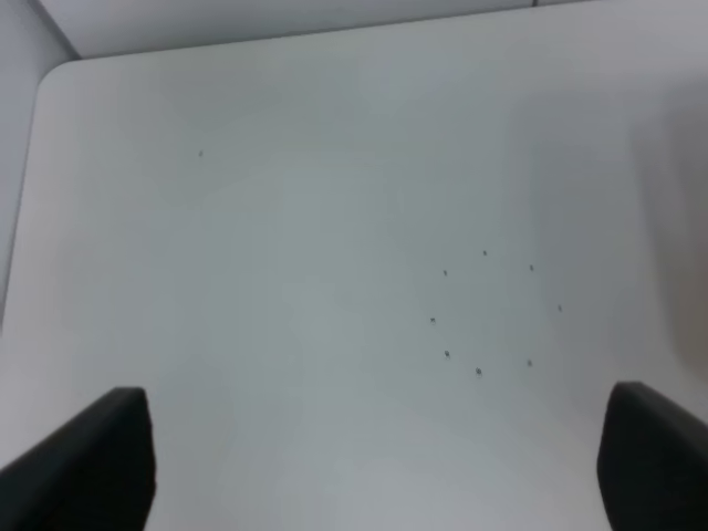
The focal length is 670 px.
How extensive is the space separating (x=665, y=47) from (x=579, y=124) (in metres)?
0.095

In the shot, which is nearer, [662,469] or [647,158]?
[662,469]

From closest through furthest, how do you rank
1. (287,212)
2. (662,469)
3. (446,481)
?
(662,469) < (446,481) < (287,212)

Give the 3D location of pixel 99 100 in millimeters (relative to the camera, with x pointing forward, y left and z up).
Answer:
(575, 222, 144)

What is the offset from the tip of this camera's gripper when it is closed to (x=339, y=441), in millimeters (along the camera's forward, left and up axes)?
(317, 17, -83)

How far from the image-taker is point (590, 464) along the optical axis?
41.6cm

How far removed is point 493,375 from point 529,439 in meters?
0.045

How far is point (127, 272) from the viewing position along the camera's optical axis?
508 millimetres

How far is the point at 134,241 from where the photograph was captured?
51.8cm

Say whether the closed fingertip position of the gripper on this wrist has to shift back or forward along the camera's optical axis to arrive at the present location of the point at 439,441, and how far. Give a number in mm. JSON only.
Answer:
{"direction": "forward", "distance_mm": 309}

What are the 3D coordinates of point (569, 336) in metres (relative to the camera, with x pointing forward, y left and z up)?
(0.446, -0.139, -0.044)

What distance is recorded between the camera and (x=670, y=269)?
0.454 meters

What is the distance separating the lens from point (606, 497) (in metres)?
0.123

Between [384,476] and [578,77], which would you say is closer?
[384,476]

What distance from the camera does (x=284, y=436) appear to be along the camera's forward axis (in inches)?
17.59

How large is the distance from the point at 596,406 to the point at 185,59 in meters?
0.429

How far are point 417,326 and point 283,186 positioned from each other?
154 mm

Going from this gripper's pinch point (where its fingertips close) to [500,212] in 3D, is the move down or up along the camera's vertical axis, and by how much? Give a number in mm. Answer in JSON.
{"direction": "up", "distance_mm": 71}

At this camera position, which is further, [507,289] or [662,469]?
[507,289]

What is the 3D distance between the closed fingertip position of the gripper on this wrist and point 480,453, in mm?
324

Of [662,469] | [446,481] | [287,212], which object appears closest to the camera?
[662,469]

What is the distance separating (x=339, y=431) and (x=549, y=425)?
5.31 inches

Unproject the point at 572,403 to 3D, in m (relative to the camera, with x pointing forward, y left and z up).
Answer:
(0.431, -0.136, -0.085)

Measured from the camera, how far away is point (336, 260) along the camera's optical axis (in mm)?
489

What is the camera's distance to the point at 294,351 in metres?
0.468

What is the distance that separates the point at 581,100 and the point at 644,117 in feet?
0.154

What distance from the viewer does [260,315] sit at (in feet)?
1.577
